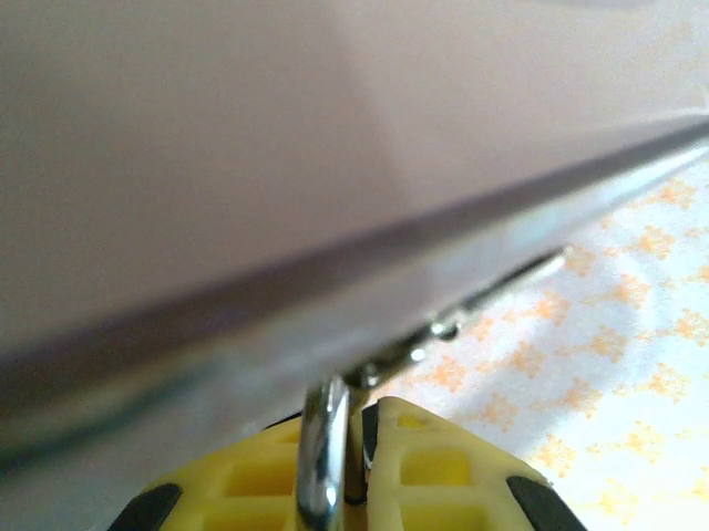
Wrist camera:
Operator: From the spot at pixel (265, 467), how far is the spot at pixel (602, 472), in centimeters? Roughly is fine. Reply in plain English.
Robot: Looks like 71 centimeters.
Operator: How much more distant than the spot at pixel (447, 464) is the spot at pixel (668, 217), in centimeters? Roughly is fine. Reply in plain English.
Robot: The spot at pixel (668, 217) sits 64 centimeters further back.
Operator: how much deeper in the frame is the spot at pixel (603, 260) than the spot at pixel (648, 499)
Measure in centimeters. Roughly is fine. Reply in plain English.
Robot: 12 centimeters, approximately.
